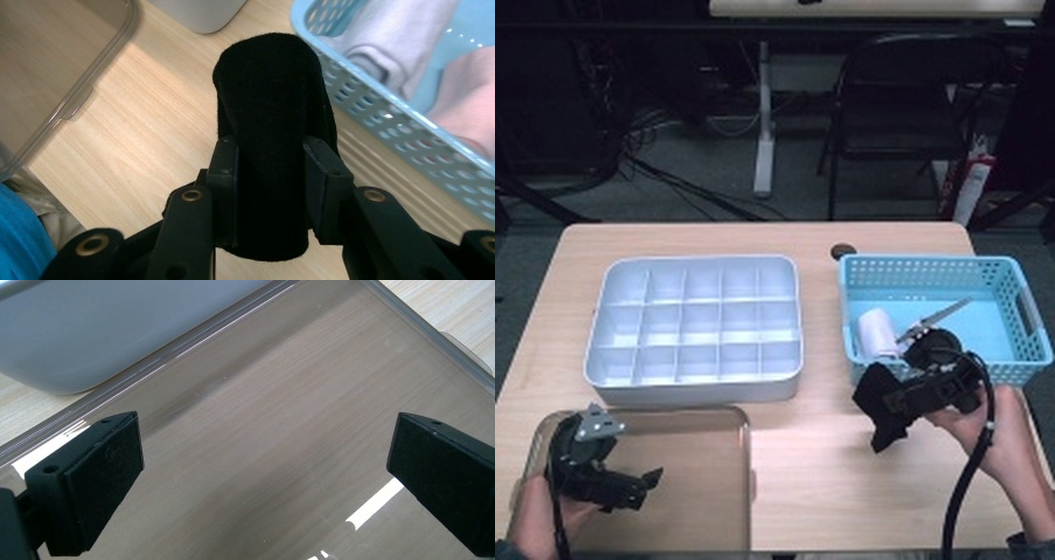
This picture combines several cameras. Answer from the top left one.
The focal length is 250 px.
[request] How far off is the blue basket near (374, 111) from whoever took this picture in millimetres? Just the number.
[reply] 174
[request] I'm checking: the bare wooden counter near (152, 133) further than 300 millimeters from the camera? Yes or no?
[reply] No
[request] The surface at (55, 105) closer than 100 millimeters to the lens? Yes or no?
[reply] No
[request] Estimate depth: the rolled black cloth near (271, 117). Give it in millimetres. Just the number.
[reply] 91
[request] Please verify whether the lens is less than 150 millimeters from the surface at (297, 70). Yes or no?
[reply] Yes
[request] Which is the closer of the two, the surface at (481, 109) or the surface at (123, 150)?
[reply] surface at (481, 109)
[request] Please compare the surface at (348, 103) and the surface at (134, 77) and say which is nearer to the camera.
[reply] surface at (348, 103)
